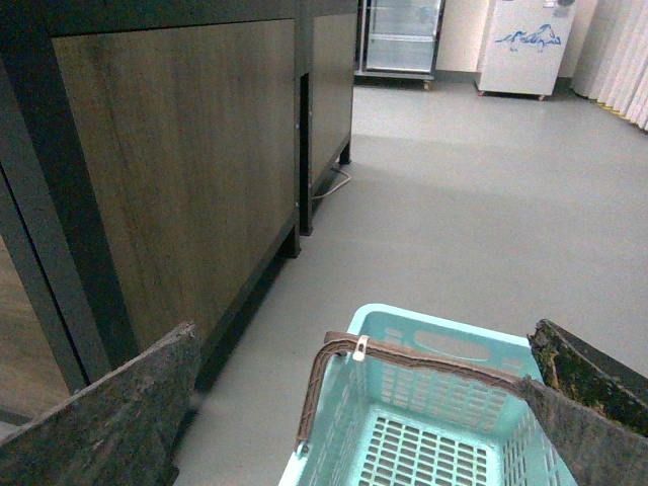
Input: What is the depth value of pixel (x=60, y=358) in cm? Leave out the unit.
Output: 42.8
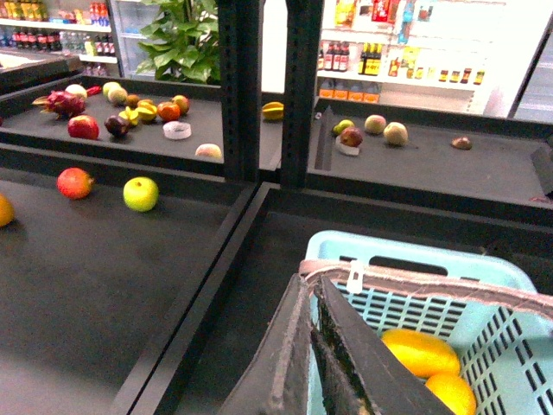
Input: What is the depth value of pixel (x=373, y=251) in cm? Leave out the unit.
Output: 48.3
